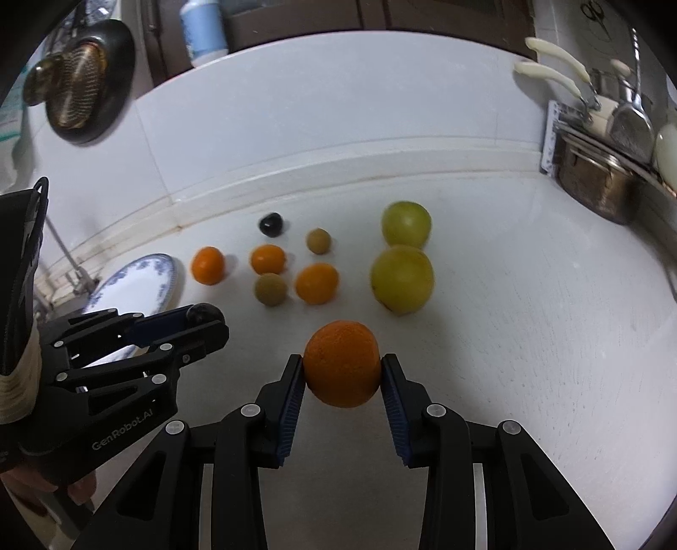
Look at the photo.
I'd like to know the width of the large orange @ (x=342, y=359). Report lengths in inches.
My estimate is 1.3 inches.
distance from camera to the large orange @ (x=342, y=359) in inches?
Around 4.0 inches.
